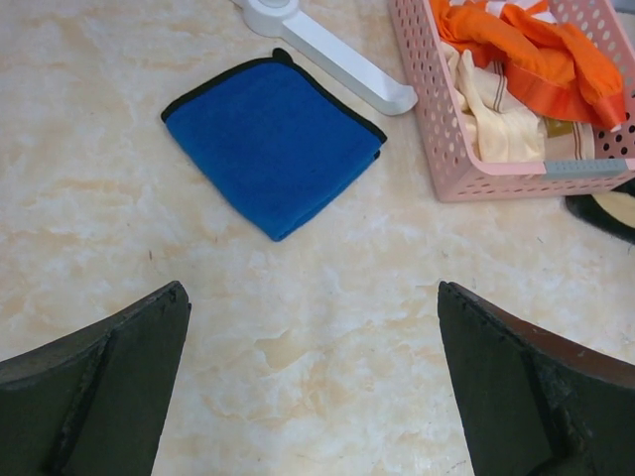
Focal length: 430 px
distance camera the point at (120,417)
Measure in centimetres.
It's roughly 9.8 centimetres from the lens.
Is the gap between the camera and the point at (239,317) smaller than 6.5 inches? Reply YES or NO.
NO.
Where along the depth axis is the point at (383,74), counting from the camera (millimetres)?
About 440 millimetres.
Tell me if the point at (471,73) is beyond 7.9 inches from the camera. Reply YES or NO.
YES.
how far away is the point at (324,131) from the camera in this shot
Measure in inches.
Approximately 16.0 inches.
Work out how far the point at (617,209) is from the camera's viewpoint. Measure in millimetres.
I'd estimate 446 millimetres.
